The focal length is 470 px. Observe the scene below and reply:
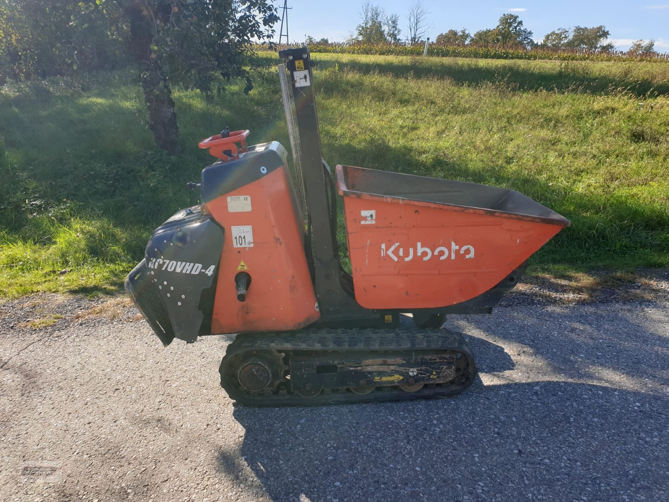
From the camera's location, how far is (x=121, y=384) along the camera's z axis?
3.71 meters

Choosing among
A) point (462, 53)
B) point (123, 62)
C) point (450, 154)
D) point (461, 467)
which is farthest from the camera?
point (462, 53)

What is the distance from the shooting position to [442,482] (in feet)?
8.61

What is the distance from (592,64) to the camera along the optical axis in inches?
638

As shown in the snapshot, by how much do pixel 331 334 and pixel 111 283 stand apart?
346cm

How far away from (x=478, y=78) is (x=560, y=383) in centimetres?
1359

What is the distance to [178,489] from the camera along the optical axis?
2.68m

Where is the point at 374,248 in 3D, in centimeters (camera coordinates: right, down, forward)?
(27, -2, 321)

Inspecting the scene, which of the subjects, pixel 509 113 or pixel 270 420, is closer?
pixel 270 420

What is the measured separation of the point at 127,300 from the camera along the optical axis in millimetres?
5180

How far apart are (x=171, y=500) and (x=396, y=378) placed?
1570 millimetres

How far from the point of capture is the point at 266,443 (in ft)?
9.89

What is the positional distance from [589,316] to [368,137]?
6.77 metres

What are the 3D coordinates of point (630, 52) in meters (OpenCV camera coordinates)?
(14.37, -9.65, 22.81)

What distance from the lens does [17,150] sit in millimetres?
9961

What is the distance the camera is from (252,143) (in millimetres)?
9727

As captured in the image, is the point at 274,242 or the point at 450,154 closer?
the point at 274,242

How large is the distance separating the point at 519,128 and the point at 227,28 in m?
6.57

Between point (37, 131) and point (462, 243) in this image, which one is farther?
point (37, 131)

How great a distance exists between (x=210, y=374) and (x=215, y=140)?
1833 millimetres

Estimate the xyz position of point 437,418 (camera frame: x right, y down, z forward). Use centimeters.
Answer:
(69, 112, 315)

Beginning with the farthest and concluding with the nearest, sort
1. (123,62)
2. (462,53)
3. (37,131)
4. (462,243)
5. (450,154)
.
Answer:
(462,53), (123,62), (37,131), (450,154), (462,243)

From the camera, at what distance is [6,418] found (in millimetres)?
3402
